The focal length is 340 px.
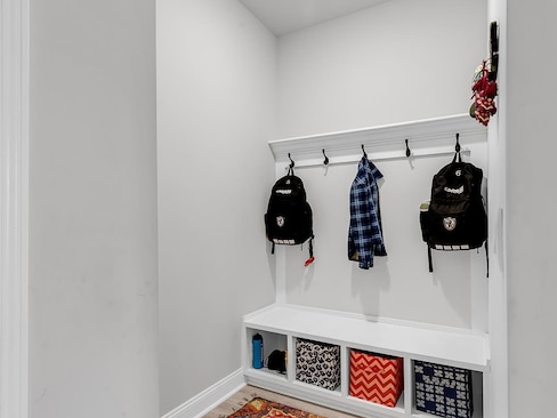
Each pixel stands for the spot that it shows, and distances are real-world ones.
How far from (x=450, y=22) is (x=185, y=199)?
2069mm

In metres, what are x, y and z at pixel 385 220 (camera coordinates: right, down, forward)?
(0.76, 0.09, 2.39)

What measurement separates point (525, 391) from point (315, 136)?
216 centimetres

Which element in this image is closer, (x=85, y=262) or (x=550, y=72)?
(x=550, y=72)

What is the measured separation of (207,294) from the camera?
2082 millimetres

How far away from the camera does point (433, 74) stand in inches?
90.6

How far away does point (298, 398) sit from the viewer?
2.12 meters

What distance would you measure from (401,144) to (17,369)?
228cm

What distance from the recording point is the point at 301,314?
2.55 meters

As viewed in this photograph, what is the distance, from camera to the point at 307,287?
8.69ft

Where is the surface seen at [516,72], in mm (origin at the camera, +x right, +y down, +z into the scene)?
(384, -219, 545)

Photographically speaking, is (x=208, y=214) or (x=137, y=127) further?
(x=208, y=214)

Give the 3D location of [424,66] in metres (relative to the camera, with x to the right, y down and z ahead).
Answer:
(1.00, -0.97, 2.33)

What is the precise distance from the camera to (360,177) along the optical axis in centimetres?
238

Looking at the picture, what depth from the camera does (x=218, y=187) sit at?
2235 millimetres

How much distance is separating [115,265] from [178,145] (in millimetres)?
1138

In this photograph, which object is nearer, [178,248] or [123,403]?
[123,403]

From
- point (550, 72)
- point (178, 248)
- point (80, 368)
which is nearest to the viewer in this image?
point (550, 72)

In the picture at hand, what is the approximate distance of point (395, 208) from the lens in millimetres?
2352

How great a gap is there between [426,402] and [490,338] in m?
0.50

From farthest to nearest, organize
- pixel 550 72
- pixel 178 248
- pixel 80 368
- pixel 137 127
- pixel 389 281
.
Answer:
pixel 389 281 > pixel 178 248 > pixel 137 127 > pixel 80 368 > pixel 550 72

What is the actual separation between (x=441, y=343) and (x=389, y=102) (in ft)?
5.43

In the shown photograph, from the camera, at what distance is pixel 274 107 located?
2884 millimetres
